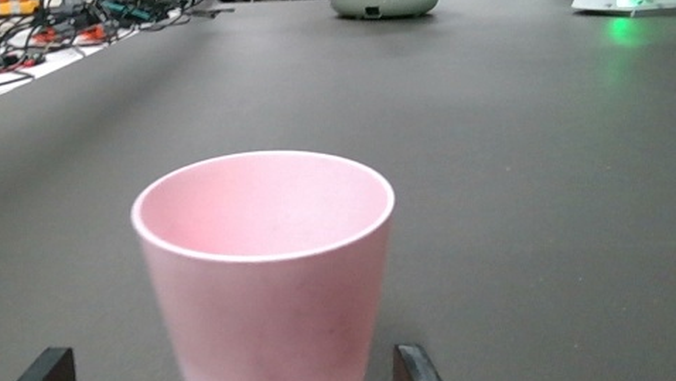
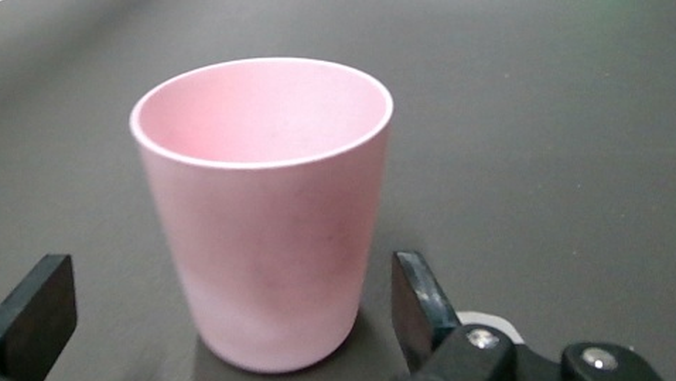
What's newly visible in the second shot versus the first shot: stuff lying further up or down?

down

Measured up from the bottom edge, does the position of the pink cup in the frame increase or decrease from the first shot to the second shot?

increase

